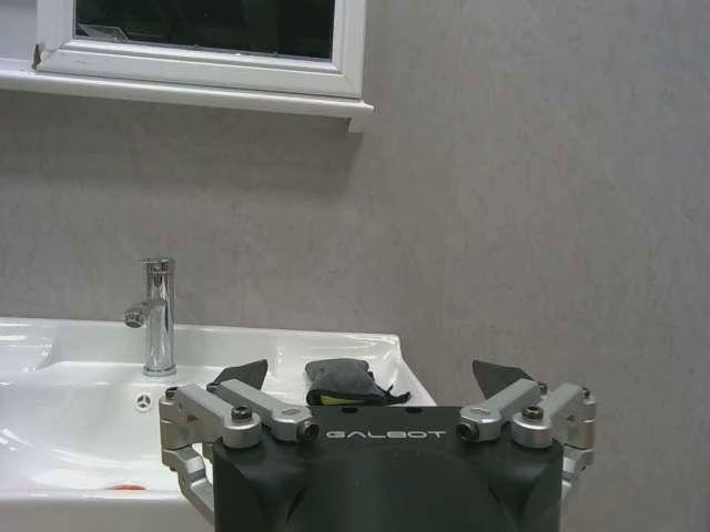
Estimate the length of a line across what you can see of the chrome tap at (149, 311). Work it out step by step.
Actual size ≈ 18.9 cm
Endpoints: (148, 258), (151, 376)
Size in pixels = √((151 - 148)² + (376 - 258)²) = 118 px
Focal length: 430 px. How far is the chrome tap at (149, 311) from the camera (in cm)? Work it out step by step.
Depth = focal length · actual size / size in pixels = 430 · 18.9 / 118 = 68.9 cm
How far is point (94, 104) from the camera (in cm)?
72.2
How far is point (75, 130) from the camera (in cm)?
72.3
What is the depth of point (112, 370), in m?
0.691
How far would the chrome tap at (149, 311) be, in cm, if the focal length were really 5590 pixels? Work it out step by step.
Depth = focal length · actual size / size in pixels = 5590 · 18.9 / 118 = 895.3 cm
